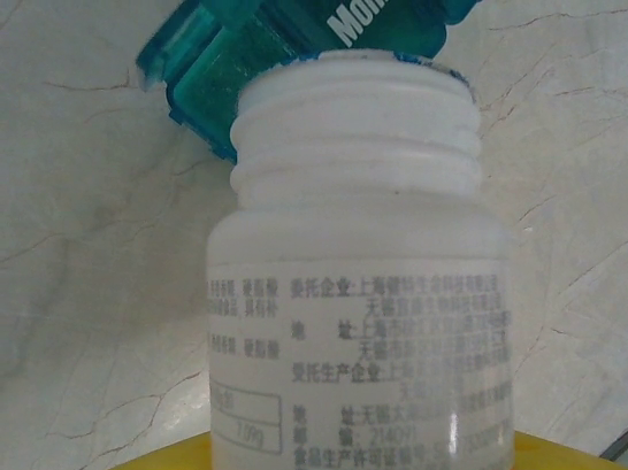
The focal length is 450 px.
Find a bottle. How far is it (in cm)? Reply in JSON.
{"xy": [361, 379], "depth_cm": 5.1}
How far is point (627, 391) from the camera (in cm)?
20.9
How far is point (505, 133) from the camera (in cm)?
14.6
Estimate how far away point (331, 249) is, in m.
0.05
